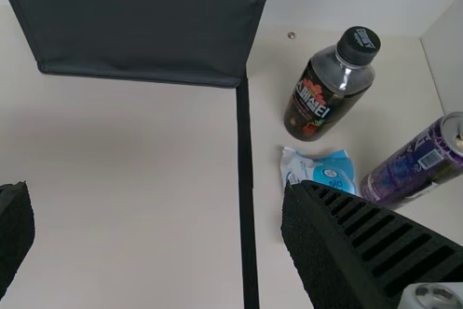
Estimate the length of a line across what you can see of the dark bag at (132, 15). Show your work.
Actual size ≈ 28.5 cm
Edge pixels: (17, 15), (260, 15)
Apparent size = 260 - 17 = 243 px
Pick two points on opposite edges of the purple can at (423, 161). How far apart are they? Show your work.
Actual size ≈ 5.6 cm
Edge pixels: (412, 139), (436, 185)
Apparent size = √((436 - 412)² + (185 - 139)²) = 52 px
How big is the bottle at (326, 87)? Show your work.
Actual size ≈ 16.3 cm
Edge pixels: (287, 131), (375, 34)
Apparent size = √((375 - 287)² + (131 - 34)²) = 131 px
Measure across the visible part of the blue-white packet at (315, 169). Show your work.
Actual size ≈ 8.7 cm
Edge pixels: (280, 168), (353, 172)
Apparent size = √((353 - 280)² + (172 - 168)²) = 73 px
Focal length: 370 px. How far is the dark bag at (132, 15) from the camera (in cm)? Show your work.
Depth = focal length × actual size / apparent size = 370 × 28.5 / 243 = 43.4 cm
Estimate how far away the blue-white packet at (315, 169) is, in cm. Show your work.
Depth = focal length × actual size / apparent size = 370 × 8.7 / 73 = 44.1 cm
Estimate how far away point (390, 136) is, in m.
0.524
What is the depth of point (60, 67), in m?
0.506
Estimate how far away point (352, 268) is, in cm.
7.5
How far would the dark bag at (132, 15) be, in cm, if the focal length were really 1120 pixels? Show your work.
Depth = focal length × actual size / apparent size = 1120 × 28.5 / 243 = 131.4 cm
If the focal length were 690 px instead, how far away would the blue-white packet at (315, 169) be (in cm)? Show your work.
Depth = focal length × actual size / apparent size = 690 × 8.7 / 73 = 82.2 cm
